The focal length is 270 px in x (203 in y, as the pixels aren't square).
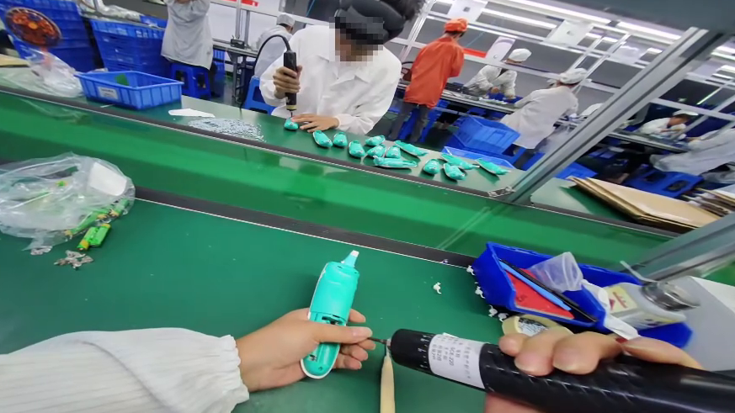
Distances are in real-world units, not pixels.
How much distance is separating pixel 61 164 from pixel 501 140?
3472 mm

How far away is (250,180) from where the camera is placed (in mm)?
871

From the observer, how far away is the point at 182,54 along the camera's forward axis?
216.3 cm

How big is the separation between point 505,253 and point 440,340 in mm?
293

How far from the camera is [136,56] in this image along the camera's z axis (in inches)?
76.36

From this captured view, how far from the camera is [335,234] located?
41.4cm

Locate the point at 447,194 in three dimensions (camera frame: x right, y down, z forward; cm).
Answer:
(21.6, -4.5, 84.3)

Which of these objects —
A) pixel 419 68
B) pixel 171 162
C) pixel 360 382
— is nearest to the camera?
pixel 360 382

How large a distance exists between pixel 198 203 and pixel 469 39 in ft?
11.845

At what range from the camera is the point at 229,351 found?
0.175 metres

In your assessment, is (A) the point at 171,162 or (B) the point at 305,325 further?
(A) the point at 171,162

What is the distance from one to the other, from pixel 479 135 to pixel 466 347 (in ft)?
10.638

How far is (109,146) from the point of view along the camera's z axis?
568mm

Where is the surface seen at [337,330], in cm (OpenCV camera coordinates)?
(-2.7, 14.2, 22.3)

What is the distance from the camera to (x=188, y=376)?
0.146 m

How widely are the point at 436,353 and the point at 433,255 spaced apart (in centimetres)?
27.5

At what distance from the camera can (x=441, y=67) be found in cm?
295.1

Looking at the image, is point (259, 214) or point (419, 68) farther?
point (419, 68)

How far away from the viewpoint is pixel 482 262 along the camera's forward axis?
437mm

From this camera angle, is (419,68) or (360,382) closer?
(360,382)

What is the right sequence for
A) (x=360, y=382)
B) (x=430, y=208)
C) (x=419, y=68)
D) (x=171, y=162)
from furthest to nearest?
(x=419, y=68), (x=430, y=208), (x=171, y=162), (x=360, y=382)

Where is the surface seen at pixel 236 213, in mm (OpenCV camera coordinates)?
(-204, 15, 381)

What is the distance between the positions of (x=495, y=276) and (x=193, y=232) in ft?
1.356
